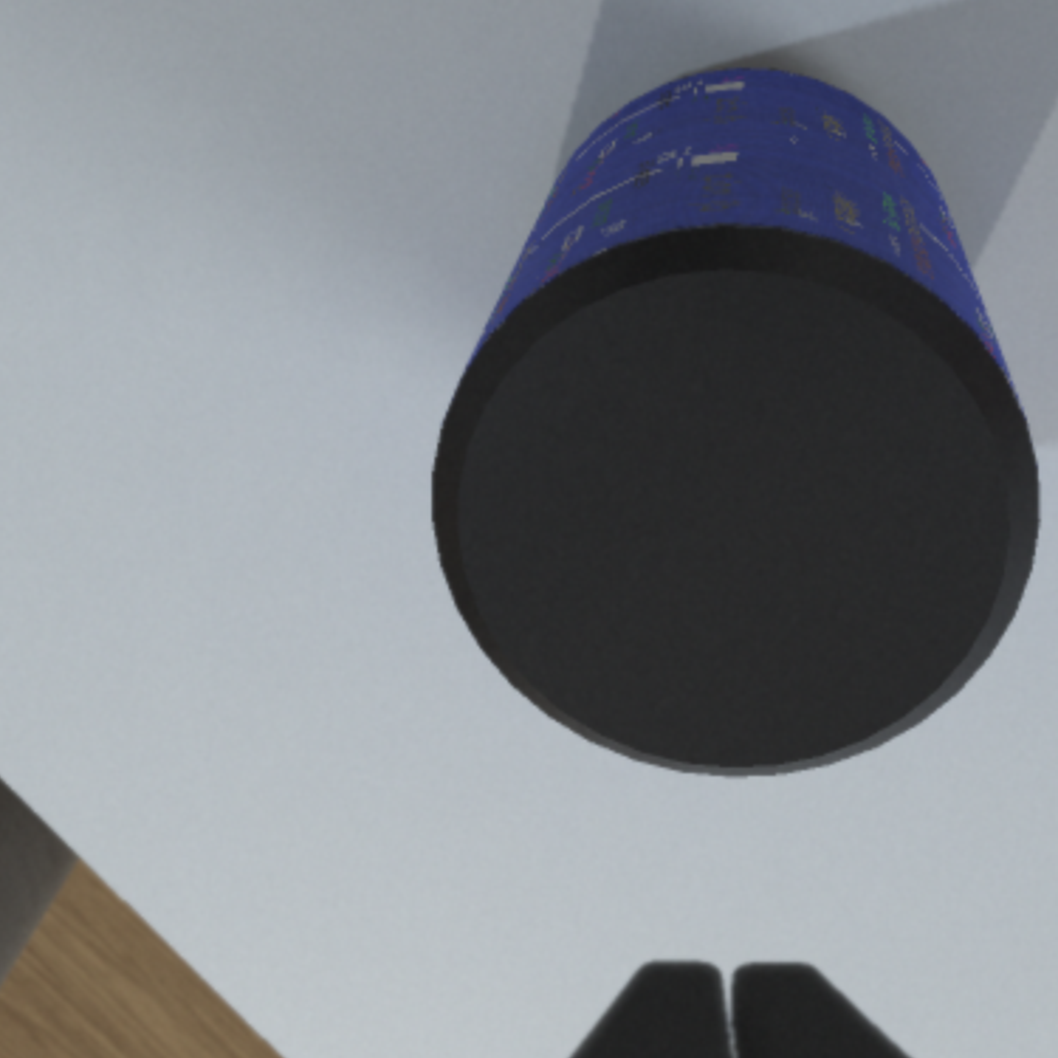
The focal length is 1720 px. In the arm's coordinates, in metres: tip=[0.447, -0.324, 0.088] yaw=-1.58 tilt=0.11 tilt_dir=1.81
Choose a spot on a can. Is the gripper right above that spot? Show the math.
Can: pixel (737, 438)
Where the gripper would land: (746, 433)
Offset right in the picture ~ -0.001 m
Offset up in the picture ~ -0.001 m
Picture right, in the arm's axes = (cos(yaw), sin(yaw)) = (cos(-1.58), sin(-1.58)) = (-0.009, -1.000)
Picture up, in the arm's axes = (-sin(yaw), cos(yaw)) = (1.000, -0.009)
Move = offset right * picture right + offset up * picture up = -0.001 * (-0.009, -1.000) + (-0.001) * (1.000, -0.009) = (-0.001, 0.001) m
New position = tip + move = (0.447, -0.324) + (-0.001, 0.001) = (0.446, -0.323) m
Length of the move = sqrt((-0.001)**2 + 0.001**2) = 0.001 m
Lined up (within 0.02 m)? 0.001 < 0.02, so yes
